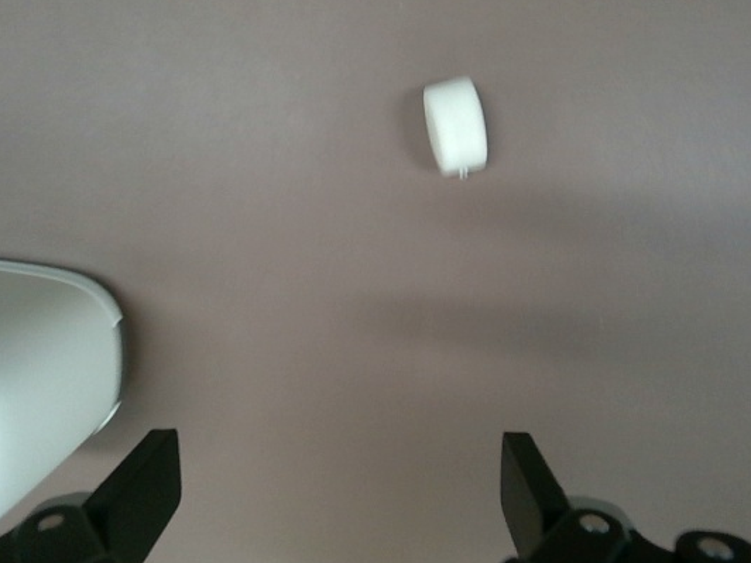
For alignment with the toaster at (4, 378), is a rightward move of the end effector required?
No
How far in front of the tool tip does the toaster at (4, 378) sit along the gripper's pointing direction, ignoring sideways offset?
133 millimetres
